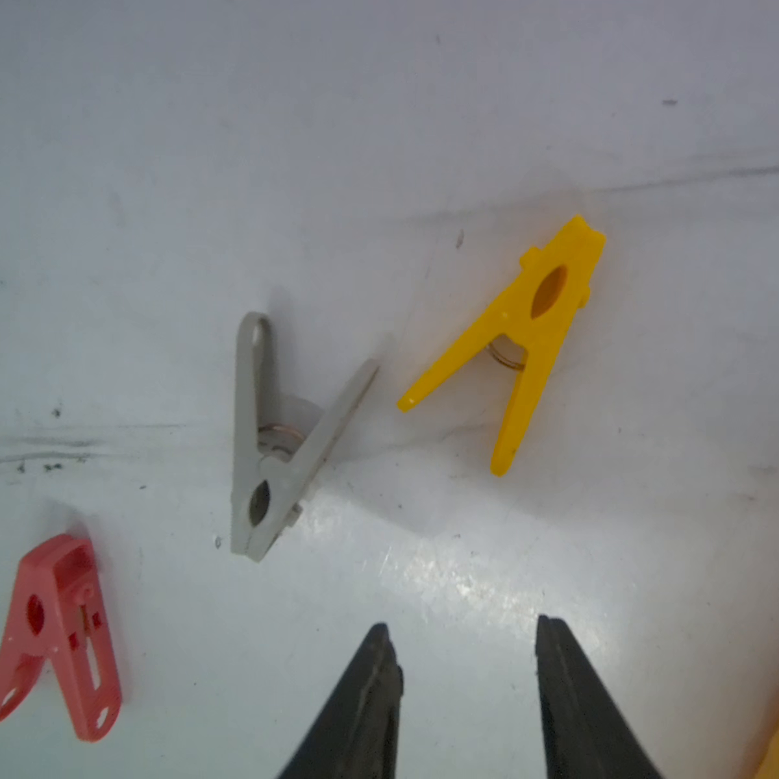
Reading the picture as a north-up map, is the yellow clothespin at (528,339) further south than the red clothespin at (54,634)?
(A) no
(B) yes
(A) no

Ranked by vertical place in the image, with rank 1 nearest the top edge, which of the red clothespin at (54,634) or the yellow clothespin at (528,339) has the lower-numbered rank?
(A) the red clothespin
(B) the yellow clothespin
(B) the yellow clothespin

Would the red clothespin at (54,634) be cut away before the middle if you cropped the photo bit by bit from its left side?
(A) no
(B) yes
(B) yes

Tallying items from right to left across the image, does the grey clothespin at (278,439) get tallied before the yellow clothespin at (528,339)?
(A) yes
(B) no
(B) no

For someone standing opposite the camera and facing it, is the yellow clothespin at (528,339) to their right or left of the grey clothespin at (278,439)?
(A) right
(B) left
(B) left

